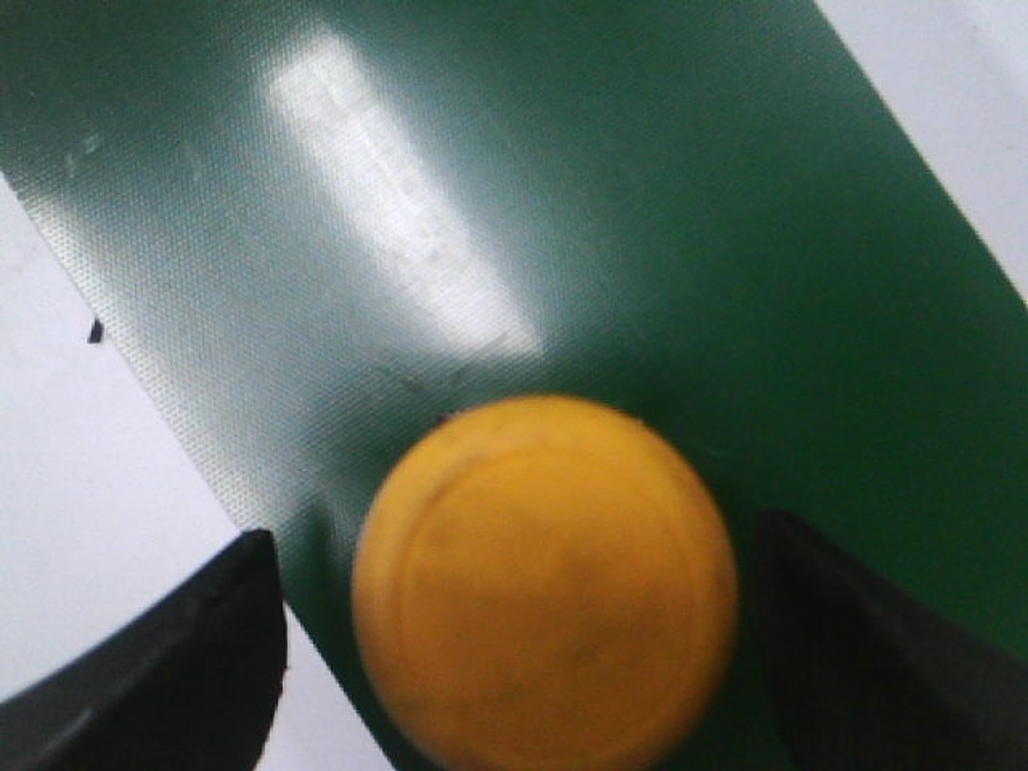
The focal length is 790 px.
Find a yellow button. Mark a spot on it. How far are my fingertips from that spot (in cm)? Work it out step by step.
Where the fingertips would meet: at (529, 584), depth ≈ 11.7 cm
Yellow button: at (543, 571), depth ≈ 10.8 cm
Ahead = object depth - fingertip depth = 10.8 - 11.7 = -0.9 cm
Right of the fingertips ≈ 0.2 cm
Down from the fingertips ≈ -0.4 cm
Distance = √(ahead² + right² + down²) = √((-0.9)² + 0.2² + (-0.4)²) = 1.0 cm
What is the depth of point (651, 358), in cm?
15.3
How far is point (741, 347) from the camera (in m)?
0.15
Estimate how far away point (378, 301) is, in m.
0.15
